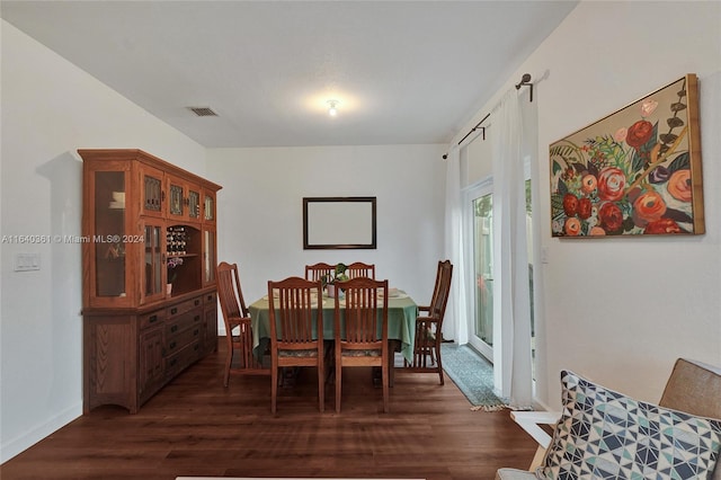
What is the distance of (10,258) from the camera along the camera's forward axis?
2.04 metres

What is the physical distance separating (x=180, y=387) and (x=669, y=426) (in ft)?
11.0

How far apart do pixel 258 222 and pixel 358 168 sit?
1.66 m

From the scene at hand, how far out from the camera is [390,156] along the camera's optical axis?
4746 millimetres

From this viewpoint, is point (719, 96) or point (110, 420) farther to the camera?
point (110, 420)

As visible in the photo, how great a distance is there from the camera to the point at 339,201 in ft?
15.5

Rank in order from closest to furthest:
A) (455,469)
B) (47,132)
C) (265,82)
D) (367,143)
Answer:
1. (455,469)
2. (47,132)
3. (265,82)
4. (367,143)

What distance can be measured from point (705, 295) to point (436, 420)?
1.75 m

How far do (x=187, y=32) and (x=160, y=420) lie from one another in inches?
108

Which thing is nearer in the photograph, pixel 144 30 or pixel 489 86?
pixel 144 30

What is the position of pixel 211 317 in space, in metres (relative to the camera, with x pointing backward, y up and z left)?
(-3.83, -0.90, 1.75)

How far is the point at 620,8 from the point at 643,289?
1.44 meters

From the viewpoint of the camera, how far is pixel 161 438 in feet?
7.19

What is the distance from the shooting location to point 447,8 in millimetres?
1957

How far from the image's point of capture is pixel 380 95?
3119 millimetres

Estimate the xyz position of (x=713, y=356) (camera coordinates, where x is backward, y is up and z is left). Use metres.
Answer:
(-1.28, -0.46, -1.39)

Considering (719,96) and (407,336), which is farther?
(407,336)

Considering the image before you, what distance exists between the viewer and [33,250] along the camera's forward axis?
2189 millimetres

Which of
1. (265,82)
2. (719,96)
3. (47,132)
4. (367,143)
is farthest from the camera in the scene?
(367,143)

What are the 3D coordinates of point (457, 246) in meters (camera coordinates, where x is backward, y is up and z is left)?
(-4.13, -0.08, -1.23)

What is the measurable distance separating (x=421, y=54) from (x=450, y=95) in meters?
0.85

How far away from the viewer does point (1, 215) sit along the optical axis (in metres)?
2.01

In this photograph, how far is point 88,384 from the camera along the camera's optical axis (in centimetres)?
253
